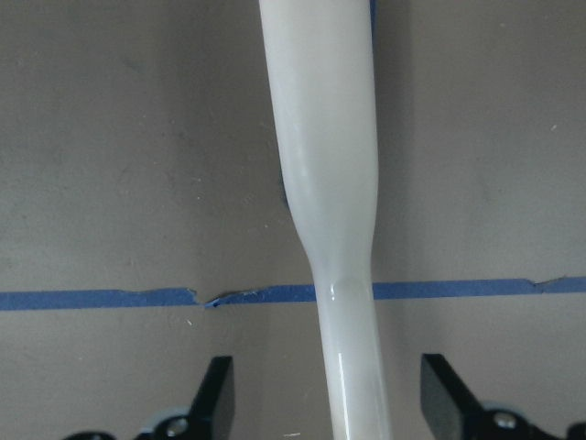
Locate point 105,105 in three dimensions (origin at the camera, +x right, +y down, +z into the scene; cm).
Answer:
(-8.9, -5.1, 19.5)

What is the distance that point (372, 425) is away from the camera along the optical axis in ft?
0.535

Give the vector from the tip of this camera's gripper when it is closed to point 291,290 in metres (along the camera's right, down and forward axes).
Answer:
(-0.014, -0.021, 0.068)

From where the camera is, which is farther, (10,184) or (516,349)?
(516,349)

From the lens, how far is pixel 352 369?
164 mm

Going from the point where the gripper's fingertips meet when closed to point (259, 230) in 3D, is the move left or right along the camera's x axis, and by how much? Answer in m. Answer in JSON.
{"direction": "left", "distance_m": 0.031}

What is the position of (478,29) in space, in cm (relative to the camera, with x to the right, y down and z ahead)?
(8.7, -9.0, 20.4)

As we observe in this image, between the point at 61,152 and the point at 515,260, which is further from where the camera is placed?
the point at 515,260

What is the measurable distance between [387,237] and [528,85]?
104 mm

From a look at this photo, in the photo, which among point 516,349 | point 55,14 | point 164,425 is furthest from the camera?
point 516,349

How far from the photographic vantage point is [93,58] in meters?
0.189

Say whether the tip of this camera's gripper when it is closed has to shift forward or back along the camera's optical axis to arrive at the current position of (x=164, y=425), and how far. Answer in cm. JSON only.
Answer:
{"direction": "back", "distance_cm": 5.3}

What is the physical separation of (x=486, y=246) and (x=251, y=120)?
0.144 m

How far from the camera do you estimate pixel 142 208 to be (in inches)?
8.20

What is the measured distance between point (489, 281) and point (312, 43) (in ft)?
0.553

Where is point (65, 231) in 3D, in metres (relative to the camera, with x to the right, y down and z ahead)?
(-0.114, 0.007, 0.207)

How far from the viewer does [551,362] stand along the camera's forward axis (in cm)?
25.8

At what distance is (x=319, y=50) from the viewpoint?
148 millimetres

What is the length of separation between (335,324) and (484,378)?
5.64 inches

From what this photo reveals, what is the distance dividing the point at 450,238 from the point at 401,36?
0.352 feet

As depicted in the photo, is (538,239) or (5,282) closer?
(5,282)

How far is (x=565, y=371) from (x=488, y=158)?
0.487 ft

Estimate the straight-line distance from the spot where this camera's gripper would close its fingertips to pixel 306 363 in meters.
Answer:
0.083

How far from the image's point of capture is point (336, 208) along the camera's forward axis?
16.1 centimetres

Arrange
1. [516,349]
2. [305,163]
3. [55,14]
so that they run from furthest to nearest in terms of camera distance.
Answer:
[516,349] > [55,14] > [305,163]

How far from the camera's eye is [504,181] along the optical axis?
0.739 feet

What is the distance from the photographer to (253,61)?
0.647ft
